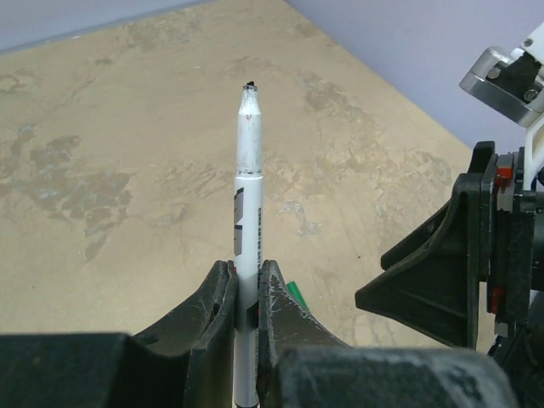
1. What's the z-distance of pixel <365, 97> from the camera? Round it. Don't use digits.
sixty-three centimetres
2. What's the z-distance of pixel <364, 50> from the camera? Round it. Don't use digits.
seventy-one centimetres
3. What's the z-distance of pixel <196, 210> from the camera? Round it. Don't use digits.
forty-four centimetres
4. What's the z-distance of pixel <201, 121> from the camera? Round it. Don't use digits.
fifty-one centimetres
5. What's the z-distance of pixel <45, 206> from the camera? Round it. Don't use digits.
thirty-nine centimetres
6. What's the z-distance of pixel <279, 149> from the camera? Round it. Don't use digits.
fifty-two centimetres
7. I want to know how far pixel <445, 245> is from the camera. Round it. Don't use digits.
twenty centimetres
